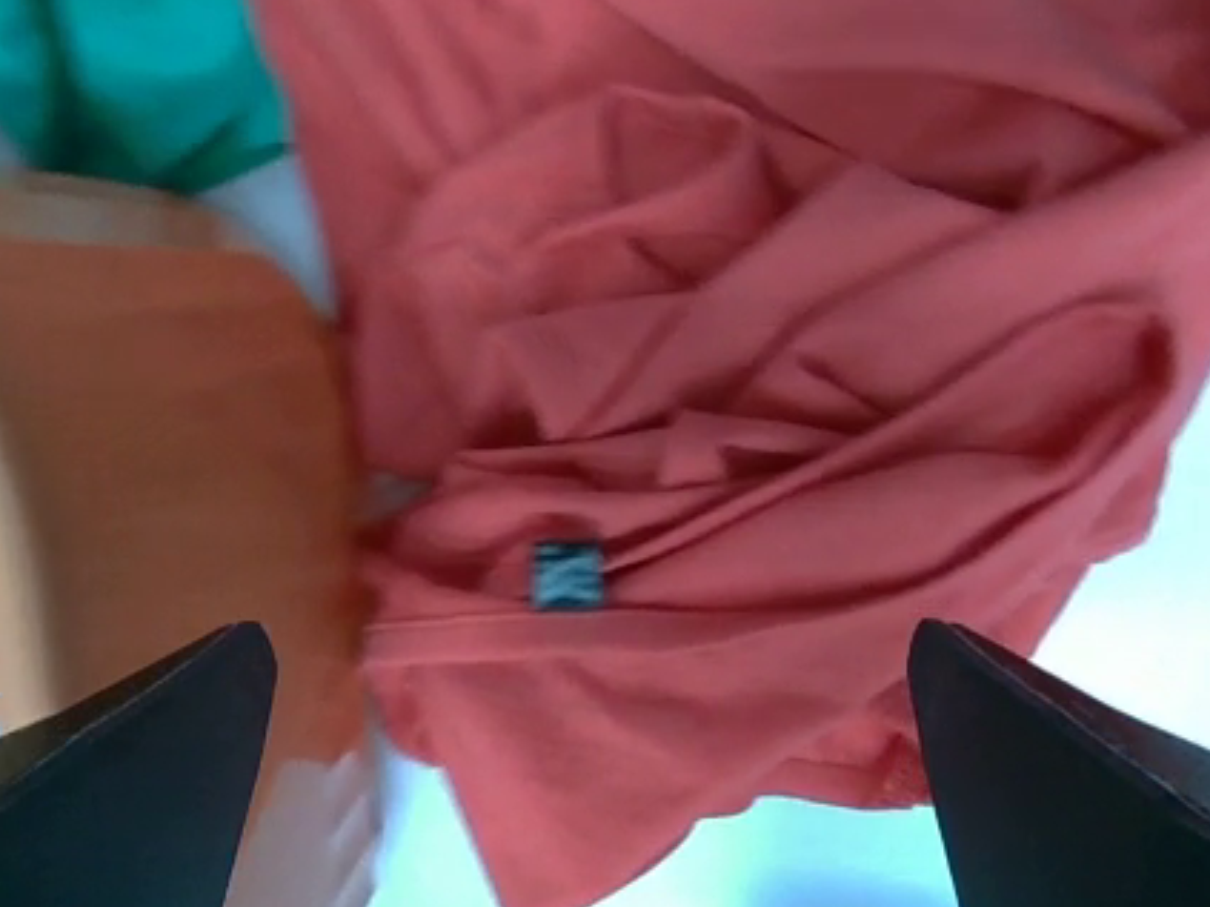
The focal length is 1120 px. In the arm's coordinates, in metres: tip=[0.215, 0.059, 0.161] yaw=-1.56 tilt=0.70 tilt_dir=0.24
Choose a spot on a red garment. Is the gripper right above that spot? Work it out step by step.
Red garment: at (822, 339)
Where the gripper would land: (670, 525)
Error right in the image ≈ 0.030 m
Error up in the image ≈ 0.039 m
Image right, in the arm's axes = (cos(yaw), sin(yaw)) = (cos(-1.56), sin(-1.56)) = (0.011, -1.000)
Image up, in the arm's axes = (-sin(yaw), cos(yaw)) = (1.000, 0.011)
Move = error right × image right + error up × image up = 0.030 × (0.011, -1.000) + 0.039 × (1.000, 0.011) = (0.039, -0.030) m
Target = tip + move = (0.215, 0.059) + (0.039, -0.030) = (0.254, 0.029) m
Length of the move = √(0.039² + (-0.030)²) = 0.049 m
Lined up (within 0.02 m)? 0.049 ≥ 0.02, so no
